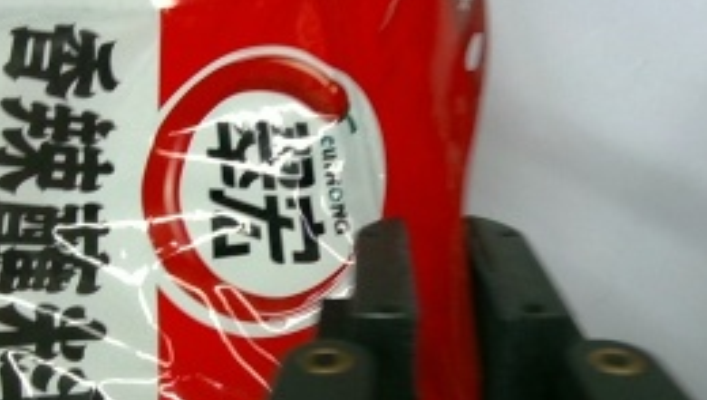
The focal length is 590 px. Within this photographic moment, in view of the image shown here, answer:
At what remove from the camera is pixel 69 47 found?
0.564 ft

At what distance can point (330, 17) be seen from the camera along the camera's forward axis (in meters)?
0.179

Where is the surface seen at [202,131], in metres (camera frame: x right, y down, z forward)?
(-0.040, -0.018, 0.160)

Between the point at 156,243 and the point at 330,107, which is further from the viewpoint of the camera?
the point at 330,107

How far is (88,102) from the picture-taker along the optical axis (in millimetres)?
164

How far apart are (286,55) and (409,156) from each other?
59 mm

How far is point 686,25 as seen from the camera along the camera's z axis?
19.0 centimetres

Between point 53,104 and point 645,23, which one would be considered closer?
point 53,104

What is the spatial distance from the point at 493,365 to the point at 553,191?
88 millimetres

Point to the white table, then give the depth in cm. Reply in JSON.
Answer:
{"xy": [648, 77], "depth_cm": 17.7}

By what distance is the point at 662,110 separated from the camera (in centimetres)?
17.0

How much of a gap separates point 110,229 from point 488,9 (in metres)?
0.133

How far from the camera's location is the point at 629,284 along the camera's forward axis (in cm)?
13.9

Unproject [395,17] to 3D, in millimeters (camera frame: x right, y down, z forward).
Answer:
(12, -50, 164)

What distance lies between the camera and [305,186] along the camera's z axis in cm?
14.9

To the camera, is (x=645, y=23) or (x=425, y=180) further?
(x=645, y=23)

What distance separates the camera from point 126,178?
0.152 meters

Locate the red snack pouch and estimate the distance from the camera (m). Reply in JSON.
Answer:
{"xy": [145, 240], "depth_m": 0.142}
